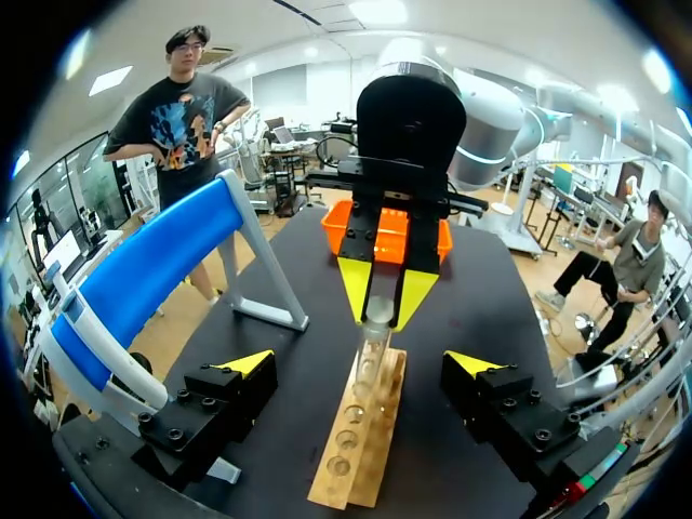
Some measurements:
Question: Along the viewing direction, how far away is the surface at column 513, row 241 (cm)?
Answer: Approx. 190.1 cm.

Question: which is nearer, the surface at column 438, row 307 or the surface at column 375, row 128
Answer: The surface at column 375, row 128.

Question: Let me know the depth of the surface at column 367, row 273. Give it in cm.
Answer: Approx. 13.0 cm.

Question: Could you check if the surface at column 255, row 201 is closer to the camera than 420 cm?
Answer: Yes.

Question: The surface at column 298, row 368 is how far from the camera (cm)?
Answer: Approx. 32.9 cm.

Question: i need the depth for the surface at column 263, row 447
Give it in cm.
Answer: Approx. 22.3 cm.

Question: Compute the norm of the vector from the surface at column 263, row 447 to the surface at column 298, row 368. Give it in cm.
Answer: Approx. 14.1 cm.

